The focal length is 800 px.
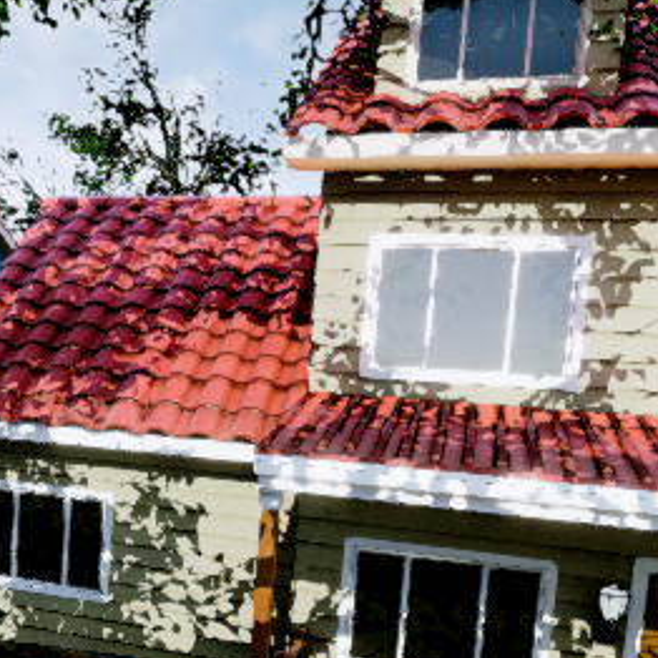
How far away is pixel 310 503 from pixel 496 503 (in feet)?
8.68

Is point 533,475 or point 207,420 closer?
point 533,475

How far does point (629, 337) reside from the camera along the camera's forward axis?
305 inches

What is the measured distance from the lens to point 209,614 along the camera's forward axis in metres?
9.10

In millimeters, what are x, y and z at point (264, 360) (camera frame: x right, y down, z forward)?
(-799, 410, 9556)

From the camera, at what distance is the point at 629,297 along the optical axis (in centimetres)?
778

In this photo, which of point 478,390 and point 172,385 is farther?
point 172,385

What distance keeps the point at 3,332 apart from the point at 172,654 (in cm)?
475

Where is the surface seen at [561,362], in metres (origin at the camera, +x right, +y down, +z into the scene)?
(2.10, 0.37, 7.88)

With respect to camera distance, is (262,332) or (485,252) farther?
(262,332)

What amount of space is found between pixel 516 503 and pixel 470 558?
2155 millimetres

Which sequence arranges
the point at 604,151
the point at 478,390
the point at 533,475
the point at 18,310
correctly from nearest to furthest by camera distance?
the point at 533,475, the point at 604,151, the point at 478,390, the point at 18,310

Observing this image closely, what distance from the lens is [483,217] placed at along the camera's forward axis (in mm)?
8039

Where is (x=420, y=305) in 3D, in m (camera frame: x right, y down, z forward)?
(0.84, -0.18, 8.14)

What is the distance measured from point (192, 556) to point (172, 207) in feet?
18.7

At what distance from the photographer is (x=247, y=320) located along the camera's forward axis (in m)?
10.2

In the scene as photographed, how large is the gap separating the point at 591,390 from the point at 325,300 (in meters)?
2.63

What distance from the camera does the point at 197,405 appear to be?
9070mm

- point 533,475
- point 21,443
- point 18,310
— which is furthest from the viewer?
point 18,310

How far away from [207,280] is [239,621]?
460cm

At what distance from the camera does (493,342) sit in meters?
7.99

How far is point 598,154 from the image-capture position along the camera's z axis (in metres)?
7.48

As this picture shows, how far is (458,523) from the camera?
7857 millimetres
